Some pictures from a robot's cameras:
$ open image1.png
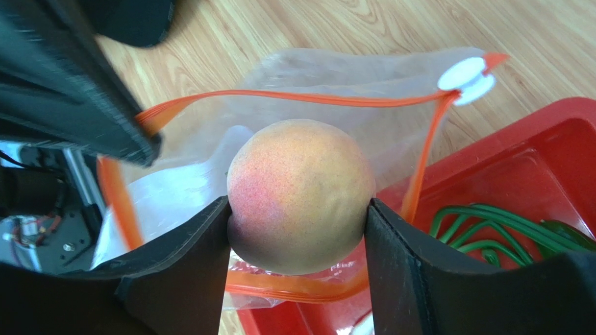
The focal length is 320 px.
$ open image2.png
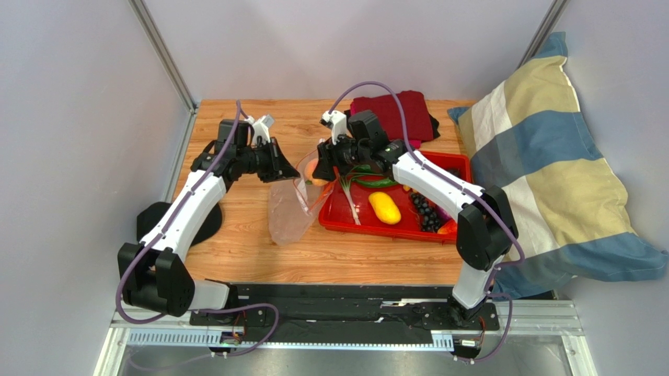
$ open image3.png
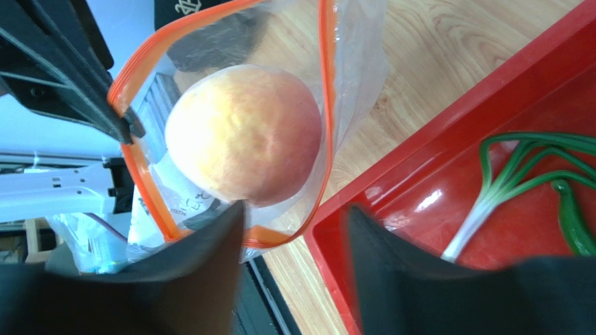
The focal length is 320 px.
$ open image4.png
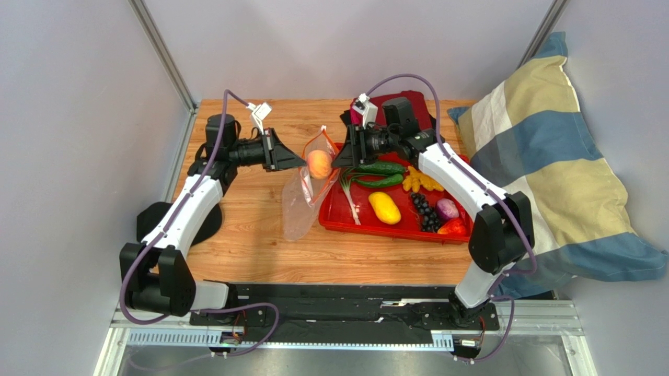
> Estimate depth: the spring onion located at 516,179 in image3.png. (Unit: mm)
254 mm.
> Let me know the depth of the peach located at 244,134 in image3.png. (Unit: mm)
Looks like 136 mm.
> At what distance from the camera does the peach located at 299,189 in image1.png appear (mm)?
117 mm.
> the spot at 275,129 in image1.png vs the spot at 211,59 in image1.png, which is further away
The spot at 211,59 in image1.png lies farther out.
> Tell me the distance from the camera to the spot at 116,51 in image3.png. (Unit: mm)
Looks like 637 mm.
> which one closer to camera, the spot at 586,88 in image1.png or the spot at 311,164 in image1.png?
The spot at 311,164 in image1.png is closer to the camera.
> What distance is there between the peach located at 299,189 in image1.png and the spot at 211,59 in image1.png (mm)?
They're about 321 mm apart.
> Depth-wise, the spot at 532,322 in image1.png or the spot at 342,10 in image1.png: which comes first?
That would be the spot at 532,322 in image1.png.
